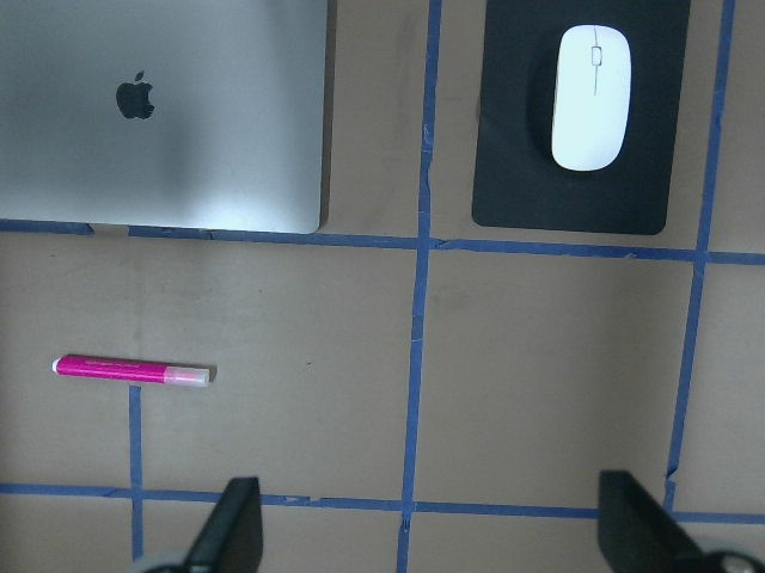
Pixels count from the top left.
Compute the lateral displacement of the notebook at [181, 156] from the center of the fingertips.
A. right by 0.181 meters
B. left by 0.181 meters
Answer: B.
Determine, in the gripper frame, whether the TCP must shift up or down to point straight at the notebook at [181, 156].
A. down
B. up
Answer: B.
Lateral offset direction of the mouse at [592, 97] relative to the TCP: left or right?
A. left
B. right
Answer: B.
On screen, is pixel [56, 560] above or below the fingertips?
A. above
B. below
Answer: B.
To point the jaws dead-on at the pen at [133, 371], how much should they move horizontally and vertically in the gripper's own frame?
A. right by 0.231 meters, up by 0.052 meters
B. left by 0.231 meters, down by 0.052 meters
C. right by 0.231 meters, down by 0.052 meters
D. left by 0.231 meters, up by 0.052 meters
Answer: B.
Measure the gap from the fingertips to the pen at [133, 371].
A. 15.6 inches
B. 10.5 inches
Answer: A.
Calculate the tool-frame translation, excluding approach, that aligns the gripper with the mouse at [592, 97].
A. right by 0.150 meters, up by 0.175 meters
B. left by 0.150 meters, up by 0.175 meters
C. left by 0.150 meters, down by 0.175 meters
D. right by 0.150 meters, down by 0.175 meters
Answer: A.
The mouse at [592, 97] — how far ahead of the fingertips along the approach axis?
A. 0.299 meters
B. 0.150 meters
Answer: A.
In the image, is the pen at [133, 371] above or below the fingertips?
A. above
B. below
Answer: A.
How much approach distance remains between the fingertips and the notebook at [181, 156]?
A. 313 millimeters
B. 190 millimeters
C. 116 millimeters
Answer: A.
